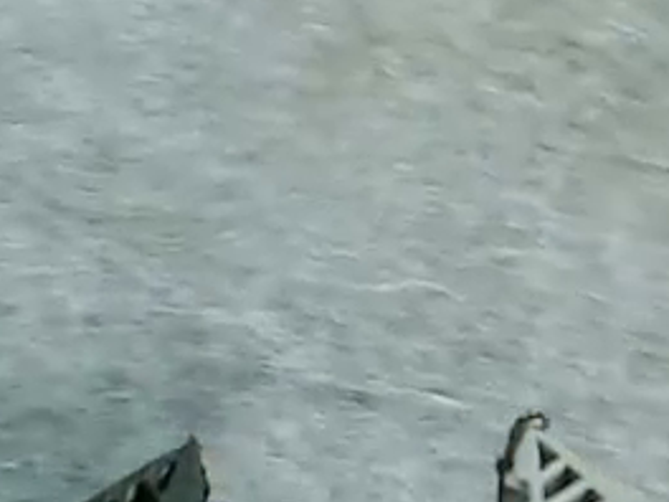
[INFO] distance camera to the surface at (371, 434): 203 millimeters
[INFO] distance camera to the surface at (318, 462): 197 millimeters
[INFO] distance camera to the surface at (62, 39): 246 millimeters
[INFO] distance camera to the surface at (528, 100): 261 millimeters
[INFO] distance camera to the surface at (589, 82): 268 millimeters
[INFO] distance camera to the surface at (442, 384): 212 millimeters
